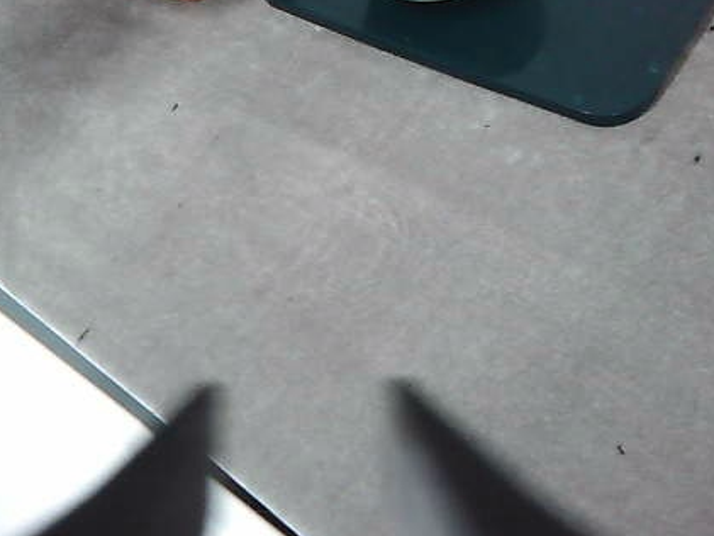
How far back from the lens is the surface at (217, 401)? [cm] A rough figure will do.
About 38 cm from the camera.
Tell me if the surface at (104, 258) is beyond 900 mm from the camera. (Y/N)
N
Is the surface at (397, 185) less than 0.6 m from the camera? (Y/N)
Y
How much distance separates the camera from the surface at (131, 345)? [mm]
The camera is 404 mm from the surface at (131, 345).
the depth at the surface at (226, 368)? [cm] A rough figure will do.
Roughly 39 cm.
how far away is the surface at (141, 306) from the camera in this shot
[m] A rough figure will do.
I'd say 0.41 m.
